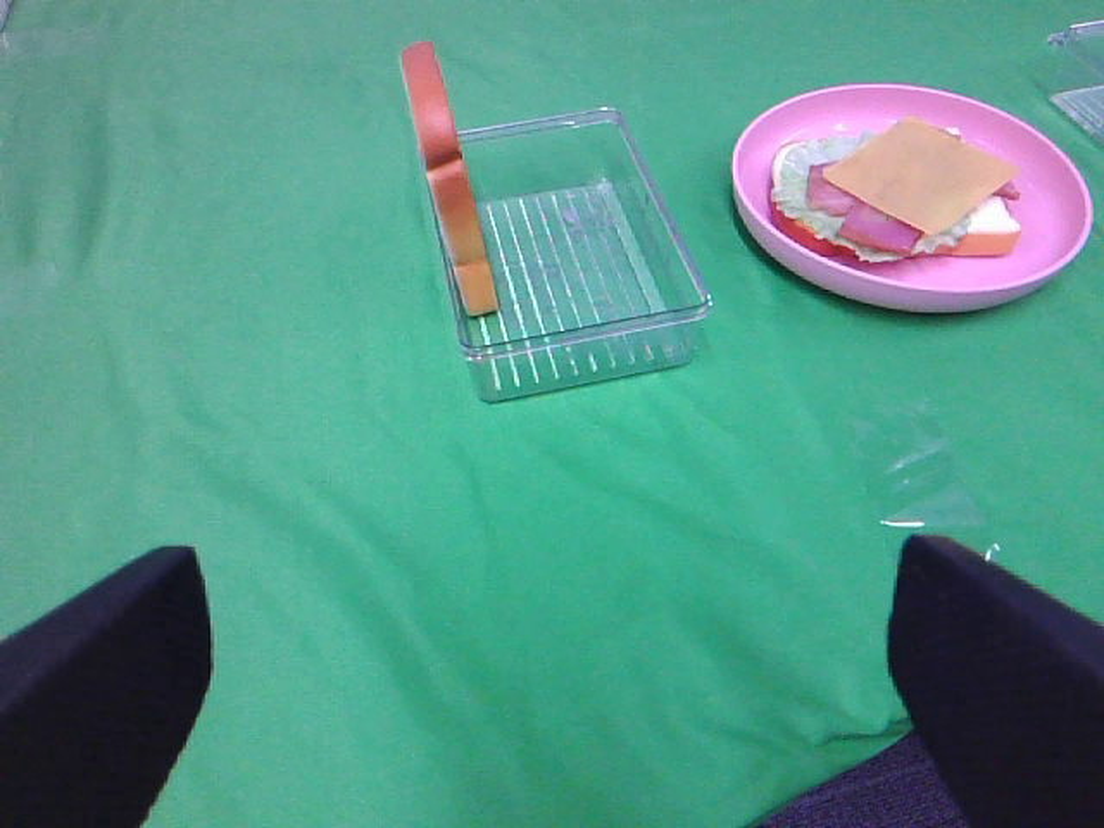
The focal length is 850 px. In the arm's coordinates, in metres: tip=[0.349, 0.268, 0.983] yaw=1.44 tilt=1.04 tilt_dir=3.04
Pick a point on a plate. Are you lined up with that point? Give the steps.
Plate: pixel (897, 285)
Where the gripper would land if lowered straight down: below the picture
Gap right in the picture ≈ 0.187 m
Gap up in the picture ≈ 0.281 m
Picture right, in the arm's axes = (cos(yaw), sin(yaw)) = (cos(1.44), sin(1.44)) = (0.130, 0.991)
Picture up, in the arm's axes = (-sin(yaw), cos(yaw)) = (-0.991, 0.130)
Move = gap right × picture right + gap up × picture up = 0.187 × (0.130, 0.991) + 0.281 × (-0.991, 0.130) = (-0.254, 0.222) m
Target = tip + move = (0.349, 0.268) + (-0.254, 0.222) = (0.095, 0.490) m
Length of the move = √((-0.254)² + 0.222²) = 0.337 m
Lined up (within 0.02 m)? 0.337 ≥ 0.02, so no
